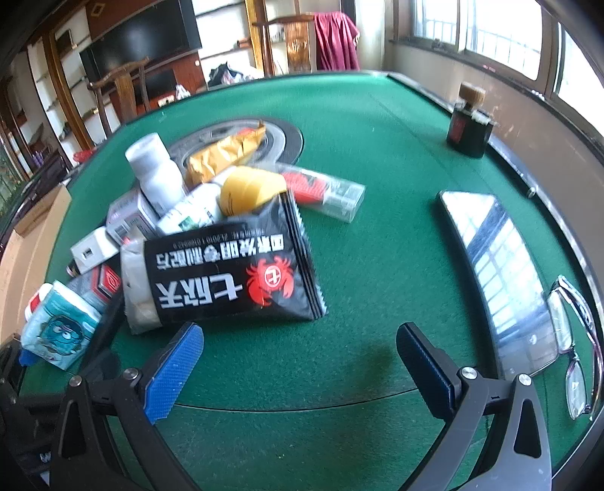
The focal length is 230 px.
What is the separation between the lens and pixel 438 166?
21.2cm

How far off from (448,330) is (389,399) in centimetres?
5.7

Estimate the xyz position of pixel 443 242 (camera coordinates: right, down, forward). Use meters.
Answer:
(0.112, -0.011, 0.156)

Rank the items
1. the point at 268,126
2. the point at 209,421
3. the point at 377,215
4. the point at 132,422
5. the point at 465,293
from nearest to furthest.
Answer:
the point at 132,422
the point at 209,421
the point at 465,293
the point at 377,215
the point at 268,126

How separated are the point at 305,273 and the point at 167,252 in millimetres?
79

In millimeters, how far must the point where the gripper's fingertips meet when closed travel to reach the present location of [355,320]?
32

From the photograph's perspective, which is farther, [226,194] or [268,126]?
[268,126]

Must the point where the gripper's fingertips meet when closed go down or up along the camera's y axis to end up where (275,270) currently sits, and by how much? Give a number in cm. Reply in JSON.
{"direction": "up", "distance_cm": 2.9}

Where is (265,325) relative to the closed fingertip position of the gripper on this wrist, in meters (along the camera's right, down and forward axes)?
(-0.021, 0.004, 0.005)

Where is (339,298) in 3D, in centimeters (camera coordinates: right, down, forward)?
(2.4, 2.5, 14.0)

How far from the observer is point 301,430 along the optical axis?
0.320 feet

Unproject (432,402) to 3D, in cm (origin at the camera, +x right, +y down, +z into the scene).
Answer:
(5.1, 5.6, 6.6)

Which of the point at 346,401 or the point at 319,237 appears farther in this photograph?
the point at 319,237

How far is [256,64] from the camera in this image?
149.4 cm

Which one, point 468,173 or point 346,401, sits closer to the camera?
point 346,401

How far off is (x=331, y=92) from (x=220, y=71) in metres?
1.592

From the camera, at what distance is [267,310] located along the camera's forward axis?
0.122 m

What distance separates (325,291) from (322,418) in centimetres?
7.7

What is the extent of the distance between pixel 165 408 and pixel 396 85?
662 mm

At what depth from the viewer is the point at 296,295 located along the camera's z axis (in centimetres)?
12.9

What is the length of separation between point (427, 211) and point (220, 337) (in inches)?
7.35

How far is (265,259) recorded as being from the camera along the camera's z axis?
0.124m

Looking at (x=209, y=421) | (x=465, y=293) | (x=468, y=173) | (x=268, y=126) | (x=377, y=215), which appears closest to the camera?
(x=209, y=421)

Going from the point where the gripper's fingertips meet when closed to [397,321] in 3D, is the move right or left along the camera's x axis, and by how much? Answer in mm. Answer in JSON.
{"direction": "right", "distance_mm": 58}

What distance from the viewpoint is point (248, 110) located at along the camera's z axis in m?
0.343

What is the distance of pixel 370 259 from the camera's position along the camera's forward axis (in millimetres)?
154

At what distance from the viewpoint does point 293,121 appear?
29.0cm
